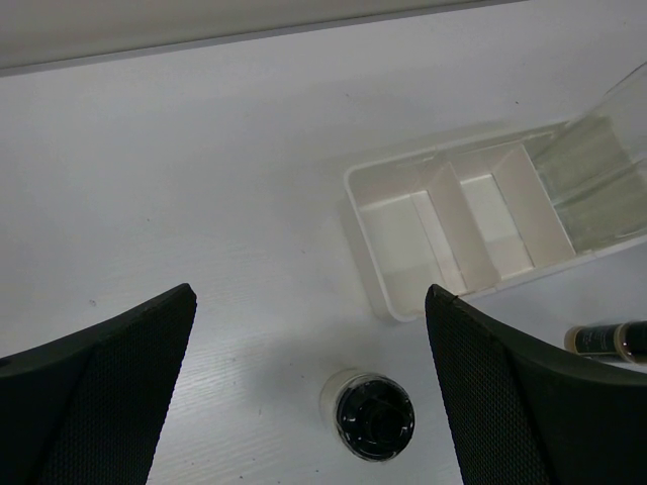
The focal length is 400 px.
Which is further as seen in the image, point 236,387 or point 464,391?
point 236,387

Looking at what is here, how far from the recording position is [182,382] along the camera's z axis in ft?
1.227

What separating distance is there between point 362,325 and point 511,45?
435 mm

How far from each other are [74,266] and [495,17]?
24.25 inches

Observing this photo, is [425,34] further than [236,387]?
Yes

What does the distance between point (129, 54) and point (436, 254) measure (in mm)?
429

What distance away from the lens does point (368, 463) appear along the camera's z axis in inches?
14.64

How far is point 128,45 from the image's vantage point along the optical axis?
0.483 meters

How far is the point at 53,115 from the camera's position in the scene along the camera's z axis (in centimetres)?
43.7

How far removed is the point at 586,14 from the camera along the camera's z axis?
1.866 ft

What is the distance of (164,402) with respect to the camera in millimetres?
121

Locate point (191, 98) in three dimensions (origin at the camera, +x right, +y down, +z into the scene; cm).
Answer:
(-15.4, -17.3, 46.1)

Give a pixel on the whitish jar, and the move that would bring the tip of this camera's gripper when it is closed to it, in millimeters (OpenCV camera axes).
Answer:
(374, 416), offset (41, 100, 120)

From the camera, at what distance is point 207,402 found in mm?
372

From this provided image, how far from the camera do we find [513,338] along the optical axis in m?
0.092

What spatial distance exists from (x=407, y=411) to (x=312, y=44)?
1.441 ft

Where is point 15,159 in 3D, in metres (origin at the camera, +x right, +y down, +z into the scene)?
(-0.328, -0.093, 0.418)

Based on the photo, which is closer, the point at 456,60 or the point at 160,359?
the point at 160,359
